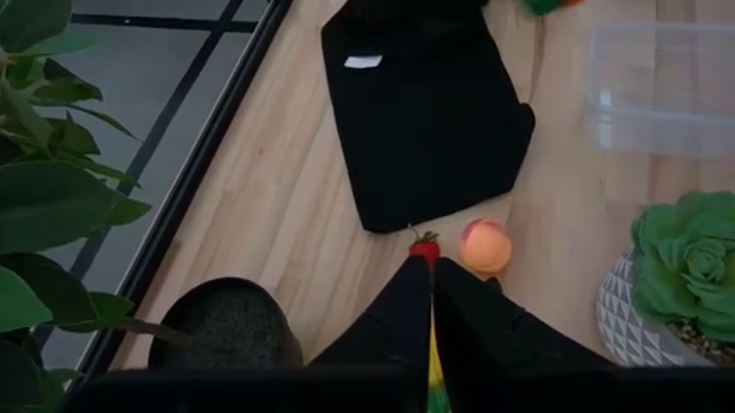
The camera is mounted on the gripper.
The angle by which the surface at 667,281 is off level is 10°.
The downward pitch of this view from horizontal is 60°.
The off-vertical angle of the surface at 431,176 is 89°.
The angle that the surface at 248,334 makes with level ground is 9°.
